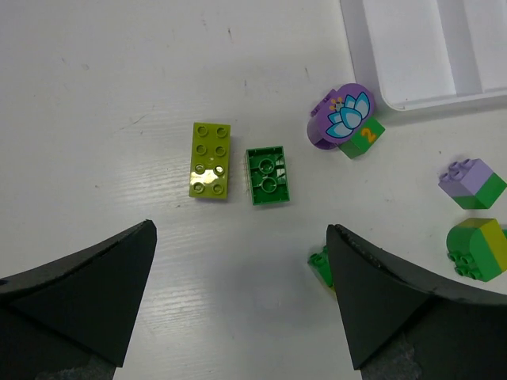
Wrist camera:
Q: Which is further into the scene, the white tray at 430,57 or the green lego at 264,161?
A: white tray
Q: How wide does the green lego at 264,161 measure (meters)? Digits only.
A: 0.032
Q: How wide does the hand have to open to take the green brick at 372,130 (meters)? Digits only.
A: 0.019
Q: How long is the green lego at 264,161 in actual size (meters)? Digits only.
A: 0.048
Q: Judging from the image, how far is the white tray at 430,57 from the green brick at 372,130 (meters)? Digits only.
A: 0.121
